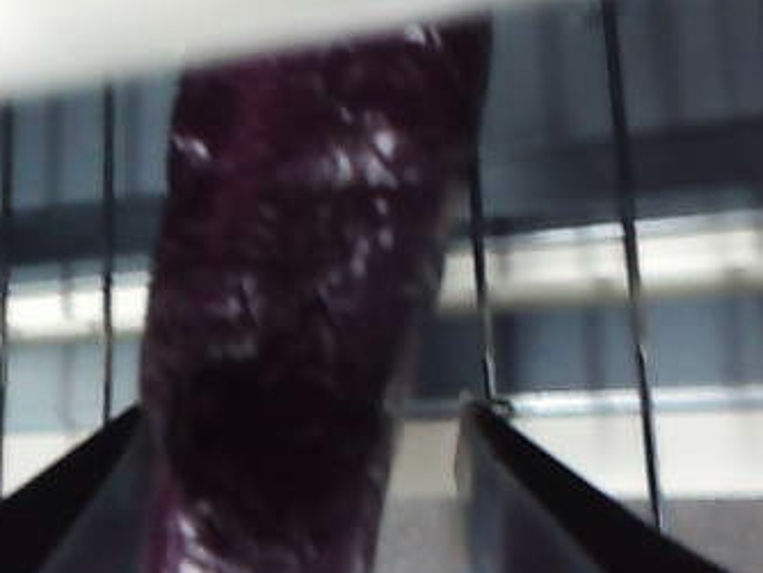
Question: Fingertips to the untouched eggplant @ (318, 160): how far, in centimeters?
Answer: approx. 3.7 cm

